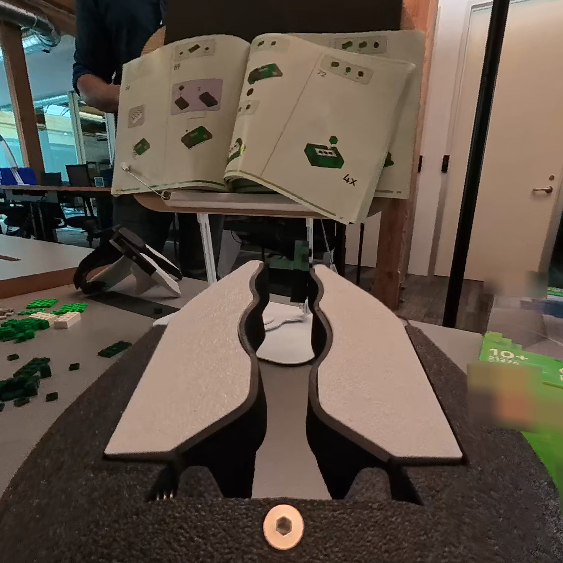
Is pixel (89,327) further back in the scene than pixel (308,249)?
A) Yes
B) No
A) Yes
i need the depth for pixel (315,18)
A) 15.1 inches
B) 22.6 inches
A) 15.1 inches
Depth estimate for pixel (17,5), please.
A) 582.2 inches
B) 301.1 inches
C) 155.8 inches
C) 155.8 inches
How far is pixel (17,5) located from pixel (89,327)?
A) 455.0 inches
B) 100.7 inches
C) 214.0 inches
C) 214.0 inches
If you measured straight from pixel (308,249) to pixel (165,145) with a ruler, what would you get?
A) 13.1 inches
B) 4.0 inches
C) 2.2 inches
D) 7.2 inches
A) 13.1 inches
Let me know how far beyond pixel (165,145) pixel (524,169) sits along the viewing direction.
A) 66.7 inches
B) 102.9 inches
B) 102.9 inches
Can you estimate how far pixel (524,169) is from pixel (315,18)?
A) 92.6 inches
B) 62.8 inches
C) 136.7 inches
C) 136.7 inches
